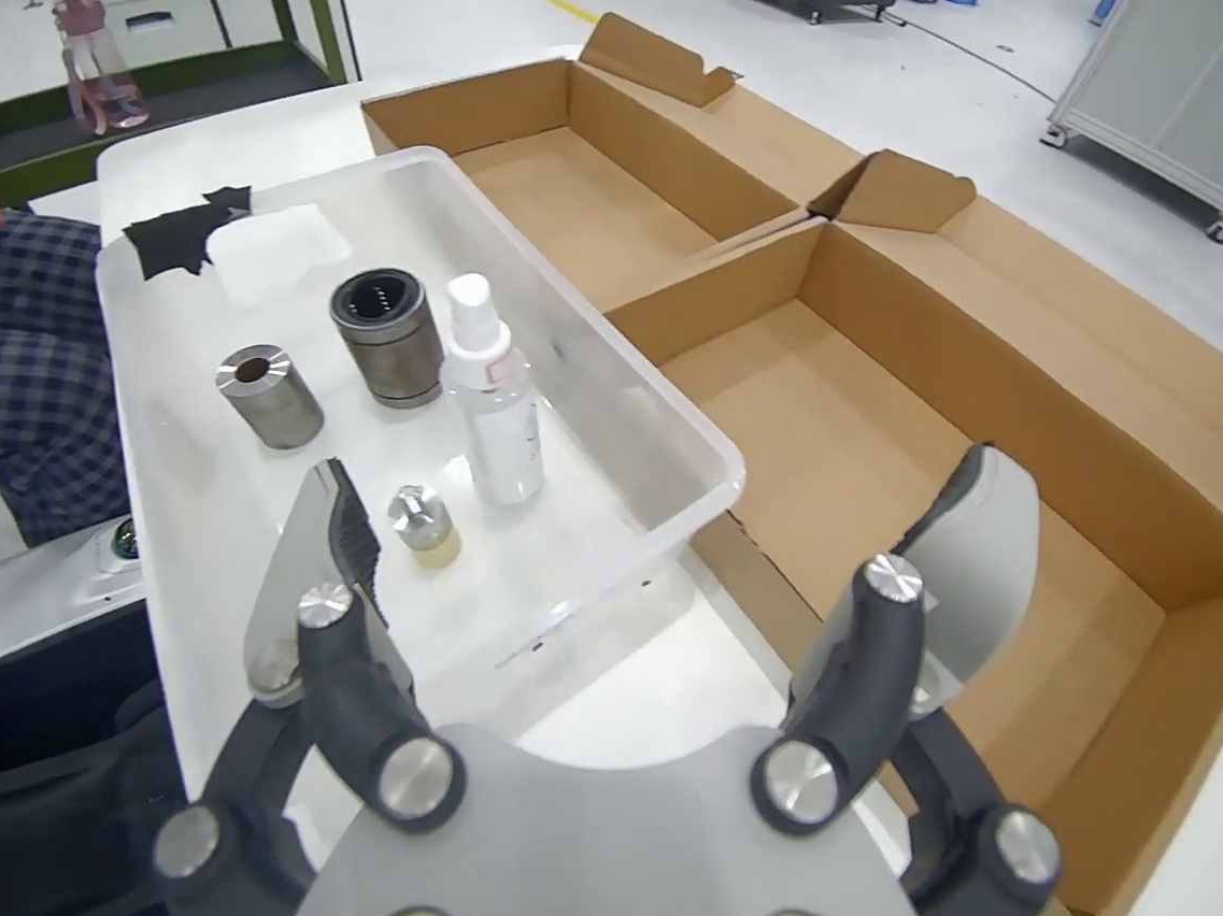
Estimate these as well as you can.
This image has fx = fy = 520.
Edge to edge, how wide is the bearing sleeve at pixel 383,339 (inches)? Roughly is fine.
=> 2 inches
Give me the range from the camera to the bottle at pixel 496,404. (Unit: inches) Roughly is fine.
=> 9 inches
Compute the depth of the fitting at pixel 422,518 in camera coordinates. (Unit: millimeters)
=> 240 millimeters
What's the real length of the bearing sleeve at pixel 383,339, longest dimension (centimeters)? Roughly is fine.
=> 8 centimeters
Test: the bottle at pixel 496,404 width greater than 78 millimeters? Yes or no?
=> No
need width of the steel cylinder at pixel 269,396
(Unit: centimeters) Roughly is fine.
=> 4 centimeters
